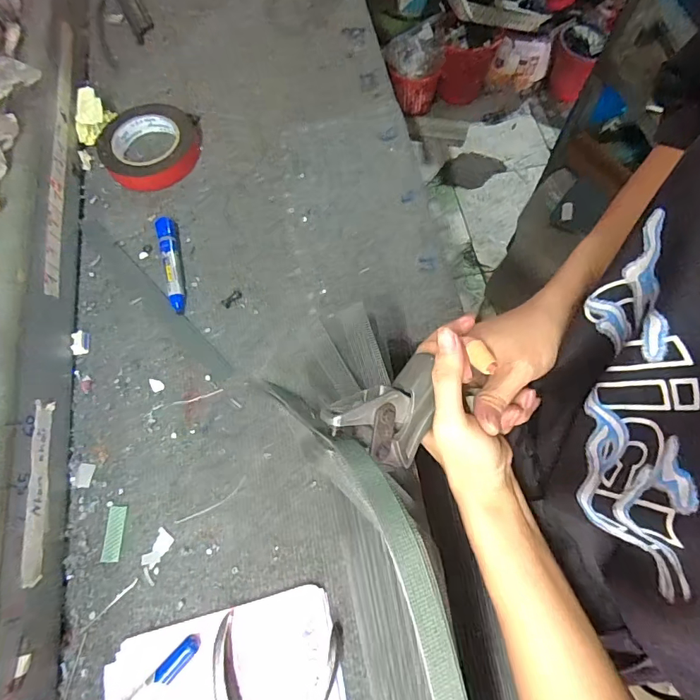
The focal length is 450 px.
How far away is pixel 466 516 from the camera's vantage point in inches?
11.03

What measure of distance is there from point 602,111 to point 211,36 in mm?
855

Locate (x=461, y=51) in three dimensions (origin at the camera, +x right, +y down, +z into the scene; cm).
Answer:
(45.4, -121.8, 182.3)

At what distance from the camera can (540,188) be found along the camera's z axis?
1.170 metres

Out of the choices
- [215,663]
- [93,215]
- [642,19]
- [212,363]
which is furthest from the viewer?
[642,19]

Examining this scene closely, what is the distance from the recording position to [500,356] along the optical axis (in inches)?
11.39

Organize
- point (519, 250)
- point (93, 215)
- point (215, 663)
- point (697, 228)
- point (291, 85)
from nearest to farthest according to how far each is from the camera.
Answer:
point (697, 228) < point (215, 663) < point (93, 215) < point (291, 85) < point (519, 250)

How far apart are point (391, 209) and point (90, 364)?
0.380m

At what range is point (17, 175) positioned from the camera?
1.559ft

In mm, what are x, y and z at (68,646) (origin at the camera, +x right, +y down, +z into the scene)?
(-237, 250, 376)

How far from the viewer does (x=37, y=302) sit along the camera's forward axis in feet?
1.451

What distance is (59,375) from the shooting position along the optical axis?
45.3cm

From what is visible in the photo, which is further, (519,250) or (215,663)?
(519,250)

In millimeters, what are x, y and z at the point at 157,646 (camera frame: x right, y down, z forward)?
(-160, 246, 370)

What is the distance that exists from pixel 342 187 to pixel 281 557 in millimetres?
421

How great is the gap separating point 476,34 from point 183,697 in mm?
2233

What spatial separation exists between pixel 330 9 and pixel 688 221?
28.08 inches

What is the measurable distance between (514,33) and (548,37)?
166mm

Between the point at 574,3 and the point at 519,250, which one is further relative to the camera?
the point at 574,3

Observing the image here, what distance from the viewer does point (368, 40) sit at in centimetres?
67.2

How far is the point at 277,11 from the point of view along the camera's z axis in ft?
2.283

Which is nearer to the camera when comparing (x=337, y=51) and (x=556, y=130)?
(x=337, y=51)

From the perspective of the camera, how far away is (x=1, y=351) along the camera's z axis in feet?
1.302
